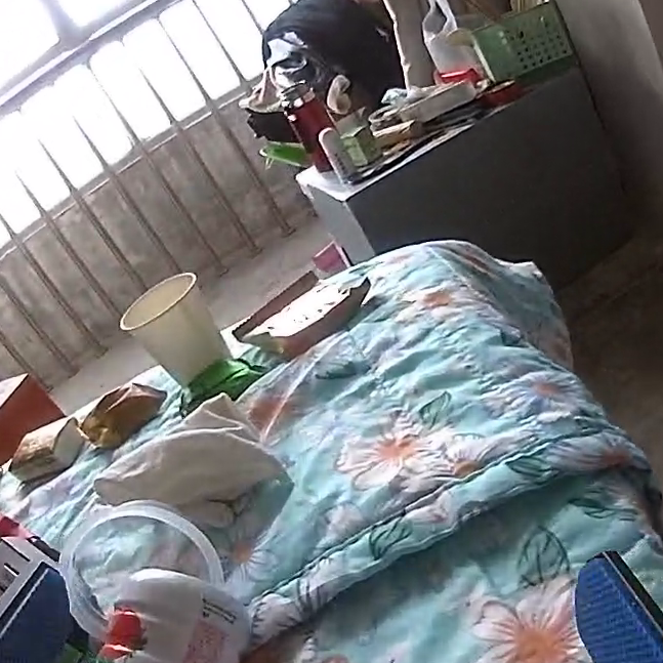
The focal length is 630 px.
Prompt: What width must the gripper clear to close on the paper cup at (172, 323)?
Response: approximately 2.4 inches

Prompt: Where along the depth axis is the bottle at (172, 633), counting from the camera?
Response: approximately 9.9 inches

